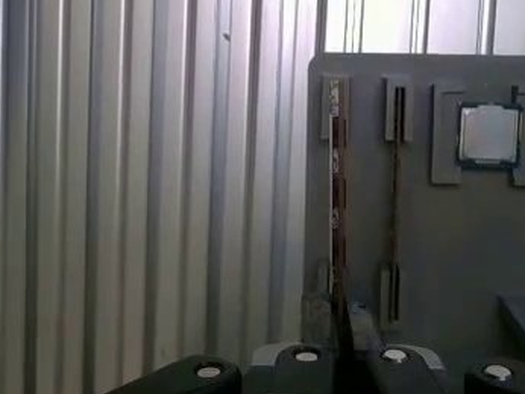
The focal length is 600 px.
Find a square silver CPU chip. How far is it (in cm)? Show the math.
Location: (489, 137)
Opposite edges: (486, 167), (491, 104)
Apparent size = √((491 − 486)² + (167 − 104)²) = 63 px
True size ≈ 3.6 cm
Depth = focal length × true size / apparent size = 600 × 3.6 / 63 = 34.3 cm
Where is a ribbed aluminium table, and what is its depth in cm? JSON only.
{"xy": [158, 137], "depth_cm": 37.1}
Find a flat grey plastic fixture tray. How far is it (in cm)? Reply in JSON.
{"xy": [445, 258], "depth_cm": 35.7}
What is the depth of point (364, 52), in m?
0.358
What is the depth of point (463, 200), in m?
0.354
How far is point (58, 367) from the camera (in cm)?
38.5
